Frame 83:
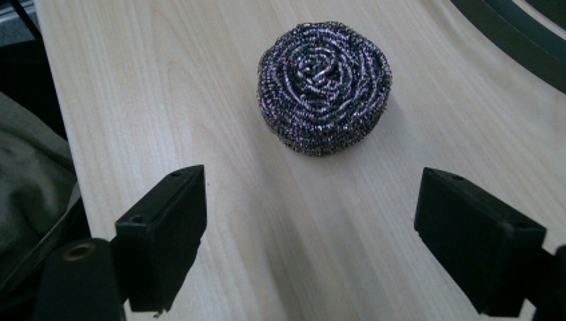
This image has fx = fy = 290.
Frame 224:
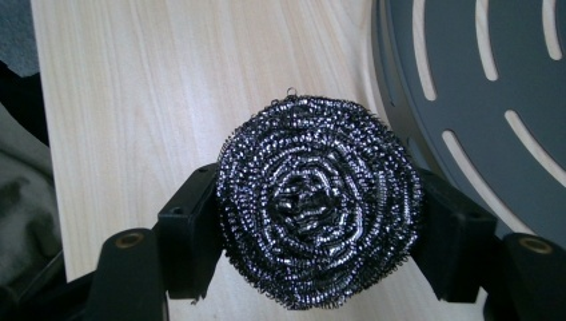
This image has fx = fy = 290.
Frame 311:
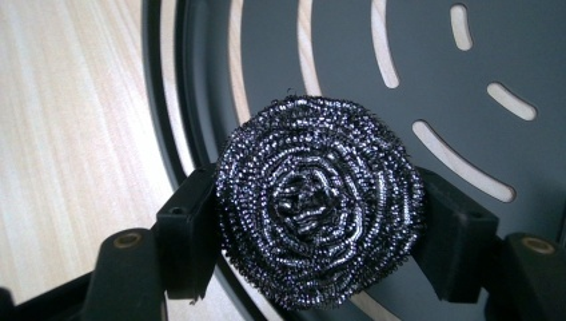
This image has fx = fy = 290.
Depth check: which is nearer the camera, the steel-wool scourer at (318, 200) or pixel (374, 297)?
the steel-wool scourer at (318, 200)
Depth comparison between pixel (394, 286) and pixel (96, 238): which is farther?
pixel (96, 238)
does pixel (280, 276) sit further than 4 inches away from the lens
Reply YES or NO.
NO
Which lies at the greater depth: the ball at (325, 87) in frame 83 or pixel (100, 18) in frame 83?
pixel (100, 18) in frame 83
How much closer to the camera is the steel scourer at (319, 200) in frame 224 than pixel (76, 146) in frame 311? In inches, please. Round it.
4 inches
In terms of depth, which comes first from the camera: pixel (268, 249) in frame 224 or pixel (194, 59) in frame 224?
pixel (268, 249) in frame 224
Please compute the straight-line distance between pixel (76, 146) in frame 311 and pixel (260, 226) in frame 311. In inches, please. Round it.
around 6 inches
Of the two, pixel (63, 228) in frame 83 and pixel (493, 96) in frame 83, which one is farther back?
pixel (63, 228) in frame 83
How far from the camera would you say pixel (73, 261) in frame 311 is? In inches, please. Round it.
around 6 inches
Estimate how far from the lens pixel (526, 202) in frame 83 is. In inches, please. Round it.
around 6 inches
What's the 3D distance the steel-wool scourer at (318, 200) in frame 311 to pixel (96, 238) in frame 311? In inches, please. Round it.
around 6 inches
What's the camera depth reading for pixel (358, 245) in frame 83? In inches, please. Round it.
around 6 inches
